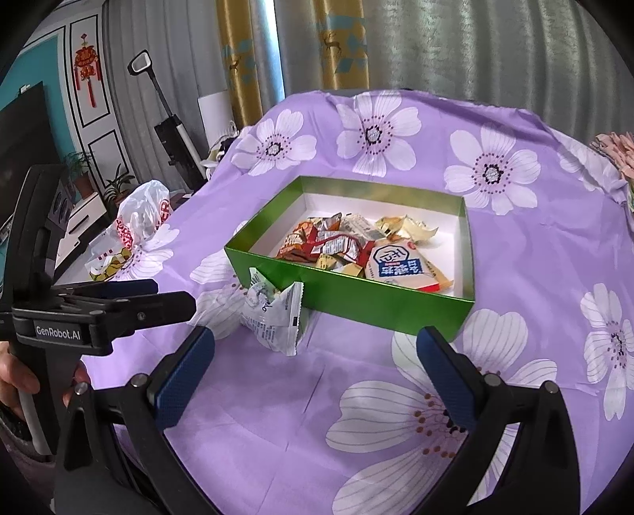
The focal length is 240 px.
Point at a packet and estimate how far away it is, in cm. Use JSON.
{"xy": [269, 310], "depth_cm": 22.3}
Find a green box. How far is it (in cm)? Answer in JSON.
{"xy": [366, 301], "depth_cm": 22.4}
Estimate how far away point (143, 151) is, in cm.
153.5
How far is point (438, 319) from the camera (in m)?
0.201
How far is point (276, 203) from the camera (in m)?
0.348
